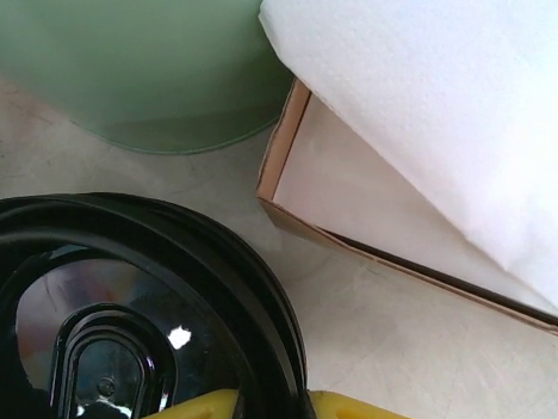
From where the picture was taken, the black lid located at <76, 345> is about 4.1 in away.
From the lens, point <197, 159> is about 5.6 in away.
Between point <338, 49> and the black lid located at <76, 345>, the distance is 3.3 in.
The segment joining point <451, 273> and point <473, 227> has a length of 0.4 in.
